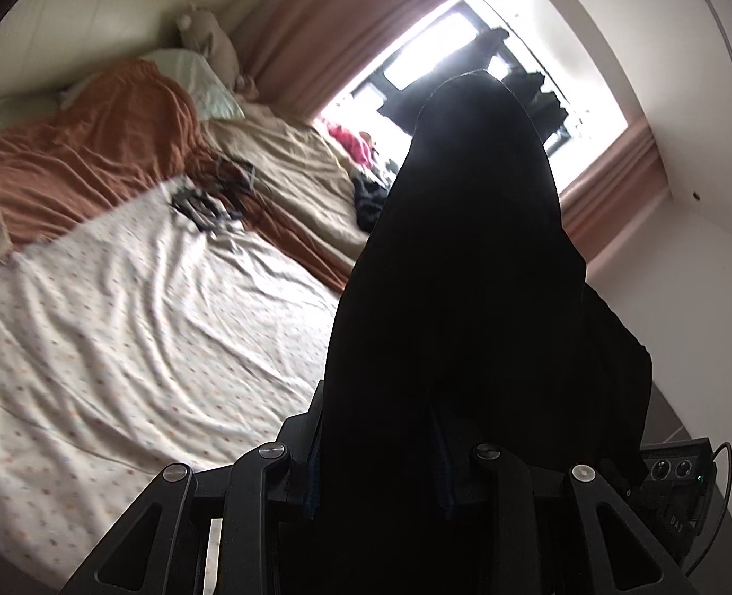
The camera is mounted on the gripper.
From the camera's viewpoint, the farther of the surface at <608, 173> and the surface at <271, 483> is the surface at <608, 173>.
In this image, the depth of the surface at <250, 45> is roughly 1.16 m.
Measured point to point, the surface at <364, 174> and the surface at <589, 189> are 1.34 m apart.
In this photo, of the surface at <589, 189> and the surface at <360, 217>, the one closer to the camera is the surface at <360, 217>.
